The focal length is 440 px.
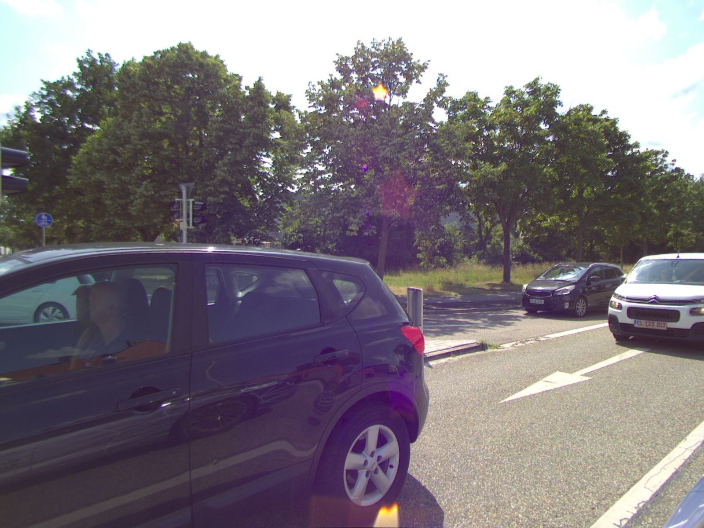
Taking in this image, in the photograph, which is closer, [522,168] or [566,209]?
[522,168]

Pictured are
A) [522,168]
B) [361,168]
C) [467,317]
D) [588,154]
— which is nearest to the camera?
[467,317]

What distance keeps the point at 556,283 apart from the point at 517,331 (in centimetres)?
419

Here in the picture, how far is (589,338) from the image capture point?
8.63m

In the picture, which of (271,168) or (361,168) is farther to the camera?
(271,168)

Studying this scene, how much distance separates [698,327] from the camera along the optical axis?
7223 millimetres

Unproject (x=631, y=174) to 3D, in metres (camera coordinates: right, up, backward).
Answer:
(18.89, 5.83, -28.81)

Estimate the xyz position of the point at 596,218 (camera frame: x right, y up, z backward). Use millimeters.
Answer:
(16585, 3011, -29005)

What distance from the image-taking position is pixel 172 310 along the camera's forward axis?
3.26 m

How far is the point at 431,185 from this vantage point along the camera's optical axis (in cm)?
1813

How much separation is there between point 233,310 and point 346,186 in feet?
53.0

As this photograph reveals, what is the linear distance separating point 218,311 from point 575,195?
31.3m

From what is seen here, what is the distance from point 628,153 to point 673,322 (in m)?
26.2

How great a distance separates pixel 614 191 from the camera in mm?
30496

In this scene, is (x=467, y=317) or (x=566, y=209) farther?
(x=566, y=209)

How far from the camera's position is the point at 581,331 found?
958cm

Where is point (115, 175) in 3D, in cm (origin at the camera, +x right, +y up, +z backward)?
(-1052, 380, -1975)

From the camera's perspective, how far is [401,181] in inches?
792

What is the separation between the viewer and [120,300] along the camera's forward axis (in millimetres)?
2066

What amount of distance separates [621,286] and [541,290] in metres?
4.55

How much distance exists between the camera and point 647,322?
7737 mm

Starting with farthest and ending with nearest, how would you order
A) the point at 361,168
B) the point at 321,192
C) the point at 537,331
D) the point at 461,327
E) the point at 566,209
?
the point at 566,209, the point at 361,168, the point at 321,192, the point at 461,327, the point at 537,331

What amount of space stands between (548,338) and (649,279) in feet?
10.3
